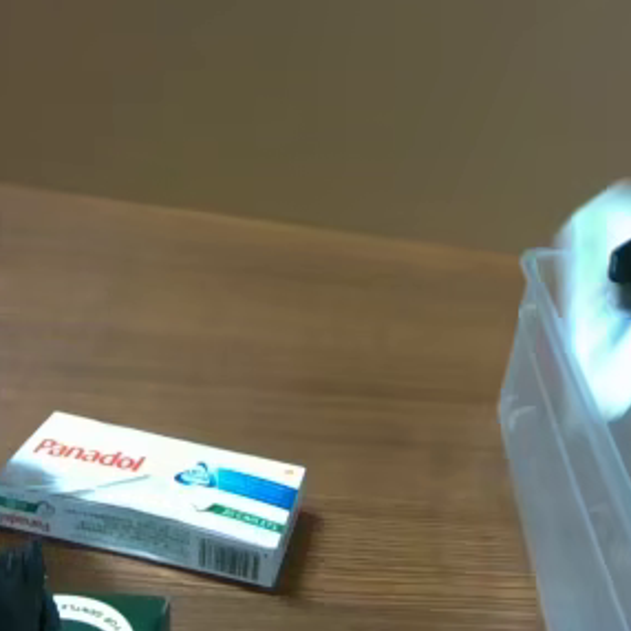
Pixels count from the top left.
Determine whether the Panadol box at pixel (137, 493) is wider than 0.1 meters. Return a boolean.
false

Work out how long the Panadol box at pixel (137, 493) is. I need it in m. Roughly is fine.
approx. 0.12 meters

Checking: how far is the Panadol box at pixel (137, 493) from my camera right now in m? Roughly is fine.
approx. 0.29 meters

